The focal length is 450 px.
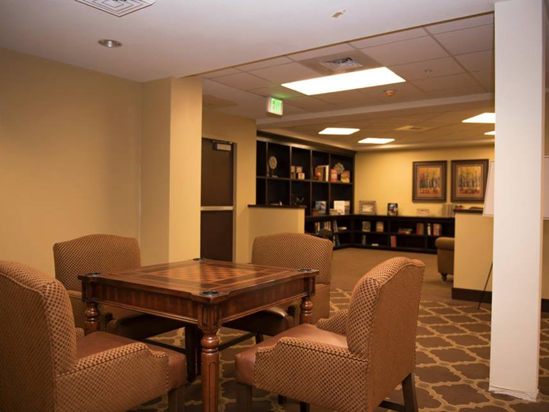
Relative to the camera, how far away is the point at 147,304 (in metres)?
2.32

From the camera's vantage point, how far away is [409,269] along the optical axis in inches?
82.8

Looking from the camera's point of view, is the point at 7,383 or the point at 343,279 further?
the point at 343,279

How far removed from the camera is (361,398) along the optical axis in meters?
1.86

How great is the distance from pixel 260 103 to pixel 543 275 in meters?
4.38

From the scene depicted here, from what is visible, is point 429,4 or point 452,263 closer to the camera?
point 429,4

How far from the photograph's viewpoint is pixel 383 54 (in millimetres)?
4448

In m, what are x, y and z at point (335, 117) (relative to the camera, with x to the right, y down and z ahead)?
(0.99, -1.44, 7.33)

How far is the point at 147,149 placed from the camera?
533 cm

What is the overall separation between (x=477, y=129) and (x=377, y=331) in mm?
8047

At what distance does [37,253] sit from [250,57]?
2.90 m

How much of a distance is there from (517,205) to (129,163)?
409 cm

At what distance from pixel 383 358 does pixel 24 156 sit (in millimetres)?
3934

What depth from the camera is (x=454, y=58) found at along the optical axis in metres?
4.59

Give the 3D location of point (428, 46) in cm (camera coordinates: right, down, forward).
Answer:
(144, -149, 421)

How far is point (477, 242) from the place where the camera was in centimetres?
579

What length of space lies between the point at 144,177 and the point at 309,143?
5.49 m

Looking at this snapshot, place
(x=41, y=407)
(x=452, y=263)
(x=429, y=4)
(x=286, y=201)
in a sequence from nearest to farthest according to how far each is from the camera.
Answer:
(x=41, y=407) < (x=429, y=4) < (x=452, y=263) < (x=286, y=201)

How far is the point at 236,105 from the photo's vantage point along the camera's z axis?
6890 millimetres

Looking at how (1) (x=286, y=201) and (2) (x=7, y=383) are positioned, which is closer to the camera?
(2) (x=7, y=383)

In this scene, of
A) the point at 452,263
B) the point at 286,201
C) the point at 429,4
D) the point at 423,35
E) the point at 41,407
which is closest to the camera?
the point at 41,407

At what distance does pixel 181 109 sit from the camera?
5.19m

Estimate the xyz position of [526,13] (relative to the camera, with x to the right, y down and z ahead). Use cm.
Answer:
(168, -128, 301)
